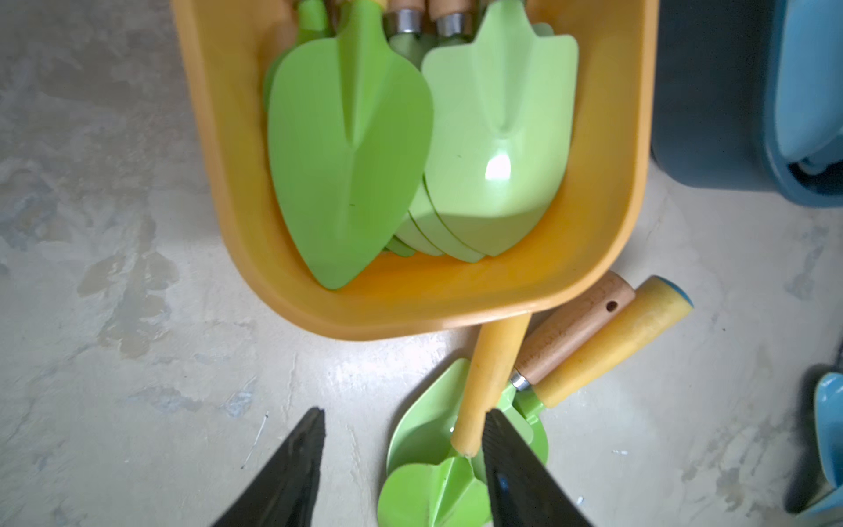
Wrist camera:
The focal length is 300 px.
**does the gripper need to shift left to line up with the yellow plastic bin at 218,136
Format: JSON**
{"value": true}

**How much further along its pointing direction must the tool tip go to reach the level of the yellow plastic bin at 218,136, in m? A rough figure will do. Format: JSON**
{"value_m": 0.04}

